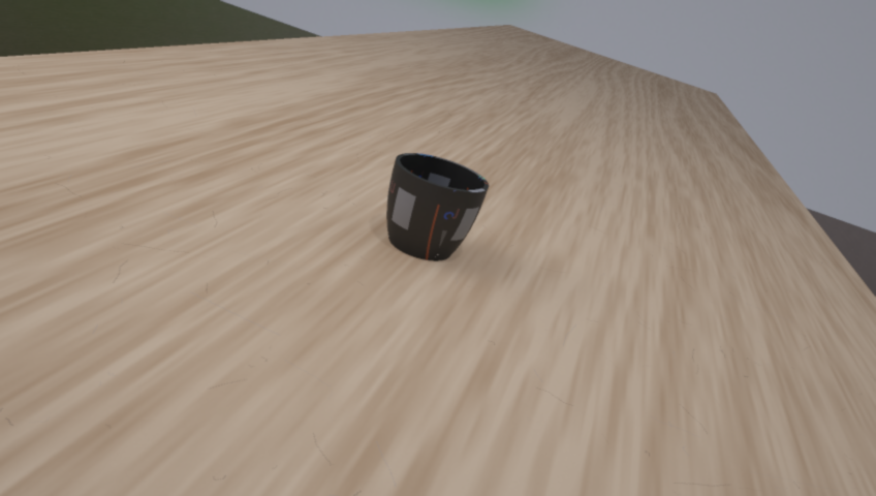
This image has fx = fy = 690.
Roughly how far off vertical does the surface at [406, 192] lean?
3 degrees
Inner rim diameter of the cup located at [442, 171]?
4.2cm
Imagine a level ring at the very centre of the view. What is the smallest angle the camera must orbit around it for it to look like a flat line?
23 degrees
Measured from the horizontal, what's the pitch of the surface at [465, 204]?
88 degrees
